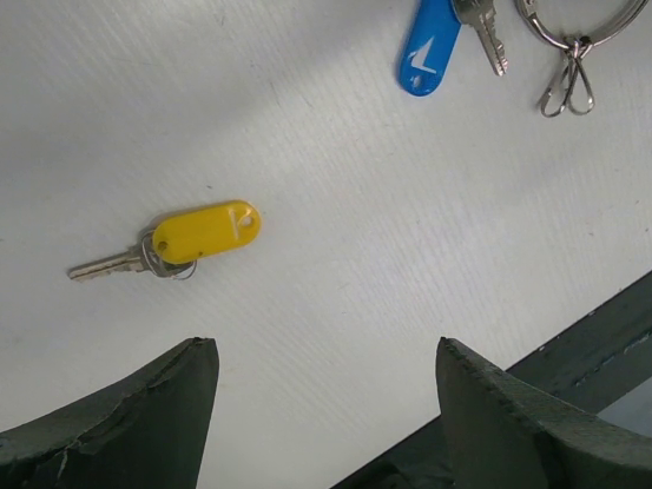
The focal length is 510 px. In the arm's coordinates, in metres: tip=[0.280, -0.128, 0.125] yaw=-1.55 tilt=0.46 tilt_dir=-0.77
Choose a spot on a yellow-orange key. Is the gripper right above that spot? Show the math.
Yellow-orange key: pixel (203, 232)
Spot straight below the gripper: (250, 211)
Error right in the image ~ -0.022 m
Error up in the image ~ -0.007 m
Image right, in the arm's axes = (cos(yaw), sin(yaw)) = (cos(-1.55), sin(-1.55)) = (0.021, -1.000)
Image up, in the arm's axes = (-sin(yaw), cos(yaw)) = (1.000, 0.021)
Move = error right * image right + error up * image up = -0.022 * (0.021, -1.000) + (-0.007) * (1.000, 0.021) = (-0.007, 0.022) m
Goal = tip + move = (0.280, -0.128) + (-0.007, 0.022) = (0.273, -0.106) m
Distance to move = sqrt((-0.007)**2 + 0.022**2) = 0.023 m
Lined up (within 0.02 m)? 0.023 >= 0.02, so no
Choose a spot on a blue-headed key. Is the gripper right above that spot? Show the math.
Blue-headed key: pixel (432, 38)
Spot straight below the gripper: (250, 211)
Error right in the image ~ 0.083 m
Error up in the image ~ 0.070 m
Image right, in the arm's axes = (cos(yaw), sin(yaw)) = (cos(-1.55), sin(-1.55)) = (0.021, -1.000)
Image up, in the arm's axes = (-sin(yaw), cos(yaw)) = (1.000, 0.021)
Move = error right * image right + error up * image up = 0.083 * (0.021, -1.000) + 0.070 * (1.000, 0.021) = (0.072, -0.082) m
Goal = tip + move = (0.280, -0.128) + (0.072, -0.082) = (0.352, -0.210) m
Distance to move = sqrt(0.072**2 + (-0.082)**2) = 0.109 m
Lined up (within 0.02 m)? 0.109 >= 0.02, so no
